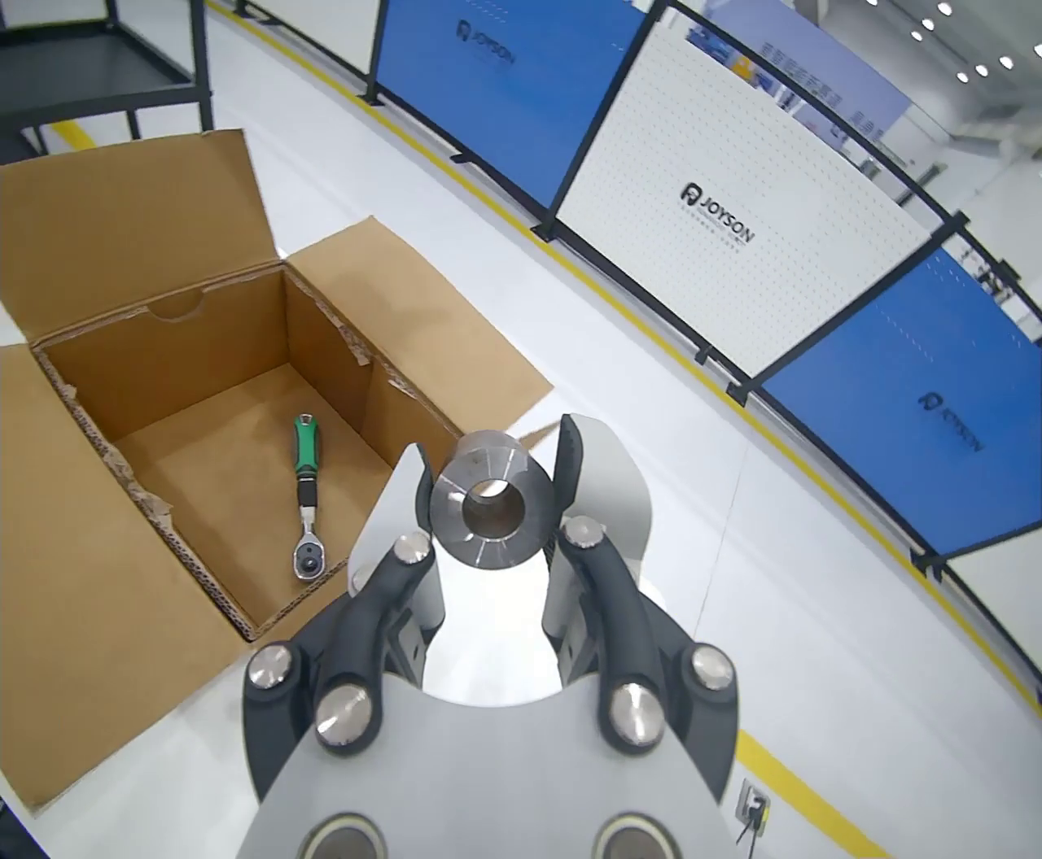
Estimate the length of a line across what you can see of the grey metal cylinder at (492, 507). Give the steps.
Actual size ≈ 3.6 cm
Edges: (462, 561), (526, 450)
Size in the image = √((526 − 462)² + (561 − 450)²) = 128 px
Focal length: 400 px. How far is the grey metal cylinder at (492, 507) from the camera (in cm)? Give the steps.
Distance from the camera = focal length × actual size ÷ size in the image = 400 × 3.6 ÷ 128 = 11.2 cm
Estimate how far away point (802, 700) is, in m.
1.28
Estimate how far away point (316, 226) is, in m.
1.58
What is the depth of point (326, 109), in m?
2.16
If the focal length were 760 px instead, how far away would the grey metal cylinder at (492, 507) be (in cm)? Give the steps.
Distance from the camera = focal length × actual size ÷ size in the image = 760 × 3.6 ÷ 128 = 21.4 cm
